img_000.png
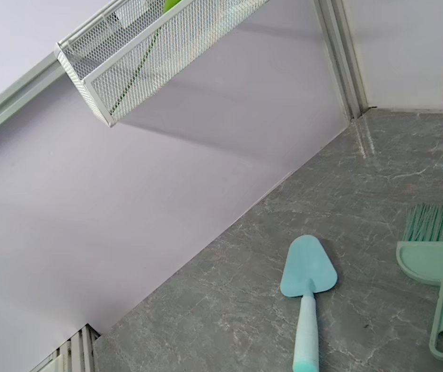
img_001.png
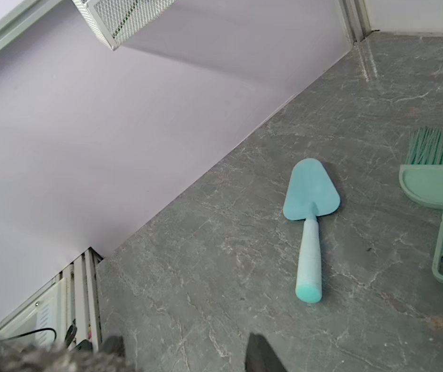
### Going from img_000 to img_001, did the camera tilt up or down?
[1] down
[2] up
[1]

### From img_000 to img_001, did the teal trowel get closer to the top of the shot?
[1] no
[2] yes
[2]

